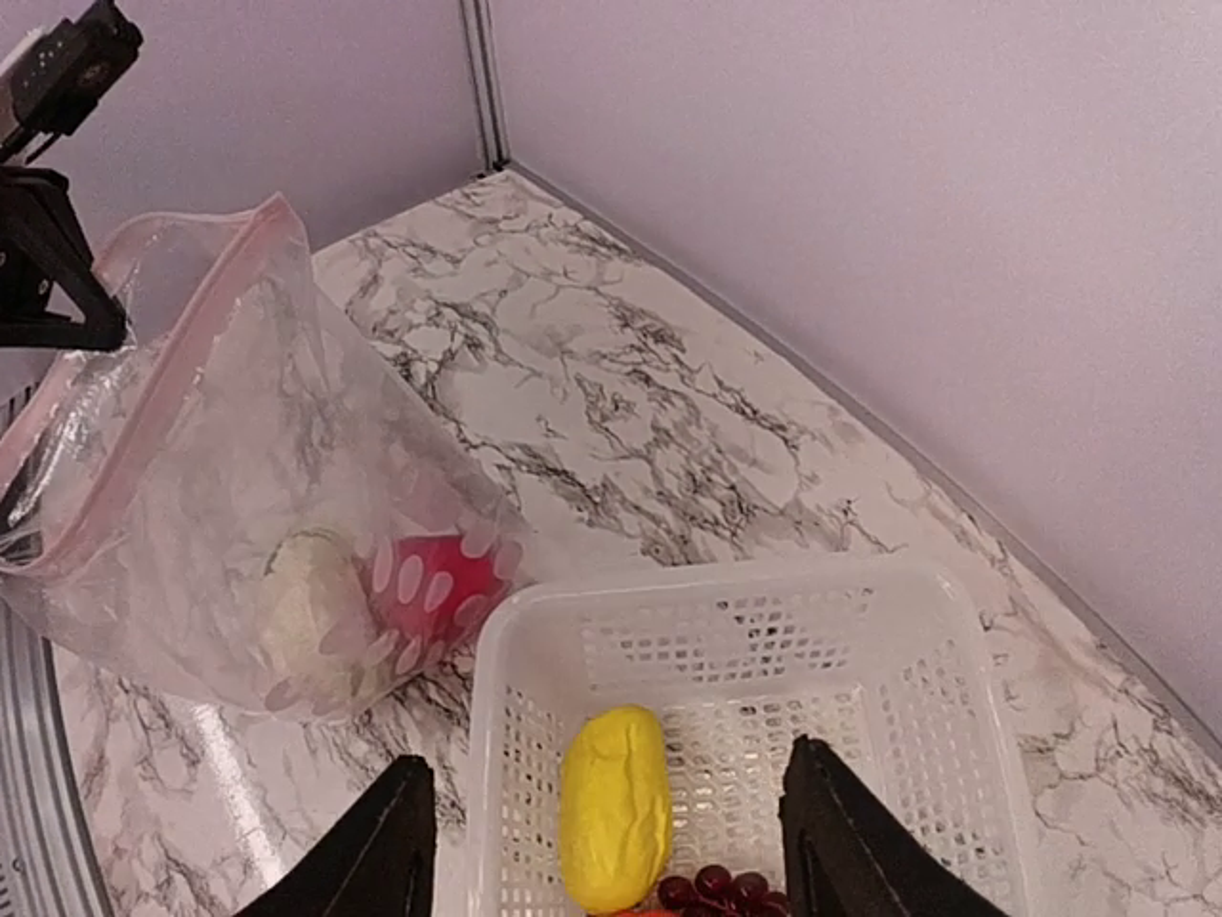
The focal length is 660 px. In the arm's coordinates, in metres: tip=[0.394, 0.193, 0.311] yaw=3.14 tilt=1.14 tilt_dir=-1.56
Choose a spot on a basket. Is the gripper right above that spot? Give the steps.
Basket: pixel (860, 654)
Where the gripper would land: (614, 870)
Offset right in the picture ~ 0.150 m
Offset up in the picture ~ 0.114 m
Picture right, in the arm's axes = (cos(yaw), sin(yaw)) = (cos(3.14), sin(3.14)) = (-1.000, 0.002)
Picture up, in the arm's axes = (-sin(yaw), cos(yaw)) = (-0.002, -1.000)
Move = offset right * picture right + offset up * picture up = 0.150 * (-1.000, 0.002) + 0.114 * (-0.002, -1.000) = (-0.150, -0.114) m
Target = tip + move = (0.394, 0.193) + (-0.150, -0.114) = (0.244, 0.079) m
Length of the move = sqrt((-0.150)**2 + (-0.114)**2) = 0.188 m
Lined up (within 0.02 m)? 0.188 >= 0.02, so no
